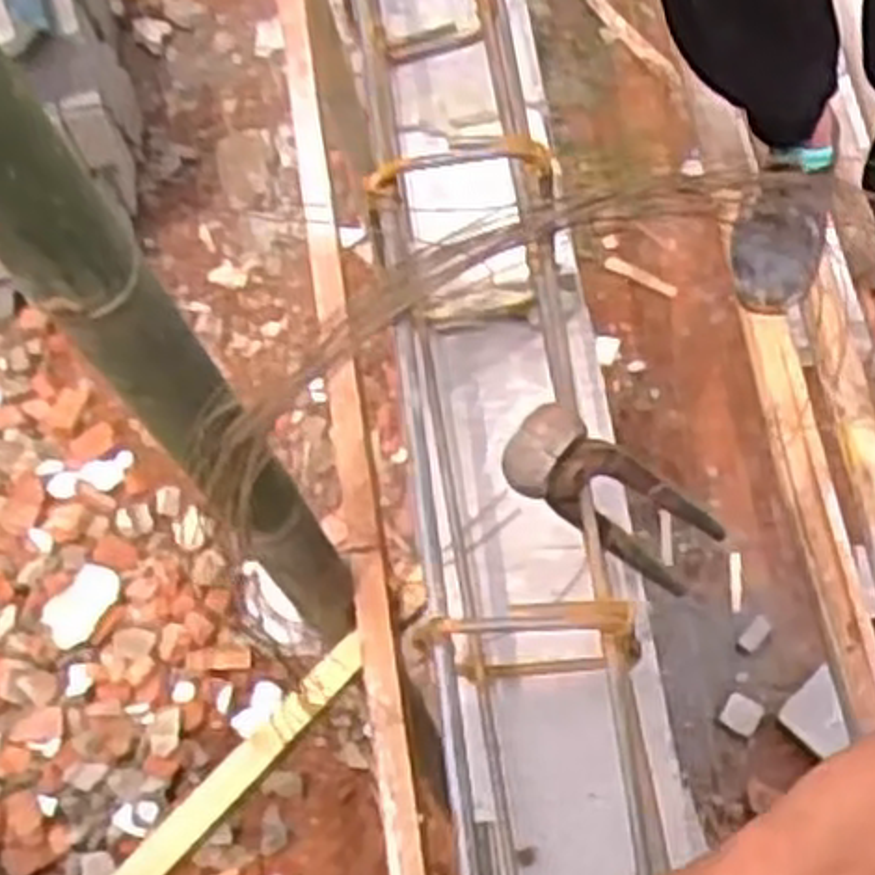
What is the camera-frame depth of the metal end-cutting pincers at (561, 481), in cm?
60.5
